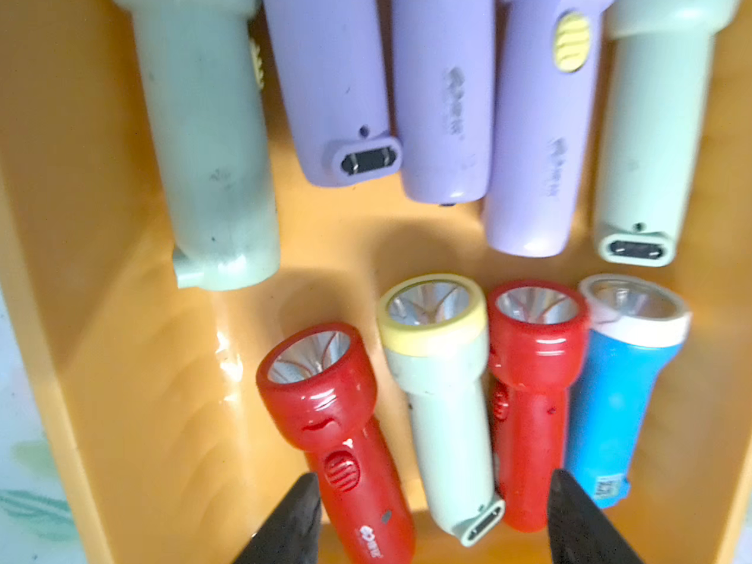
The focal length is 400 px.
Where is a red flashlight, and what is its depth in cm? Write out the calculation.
Pixel: (539, 312)
Edges: (537, 281), (543, 528)
Size in pixels = √((543 − 537)² + (528 − 281)²) = 247 px
Actual size ≈ 11.4 cm
Depth = focal length × actual size / size in pixels = 400 × 11.4 / 247 = 18.5 cm
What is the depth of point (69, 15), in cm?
11.6
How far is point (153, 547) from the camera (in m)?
0.145
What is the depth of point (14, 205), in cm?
9.9
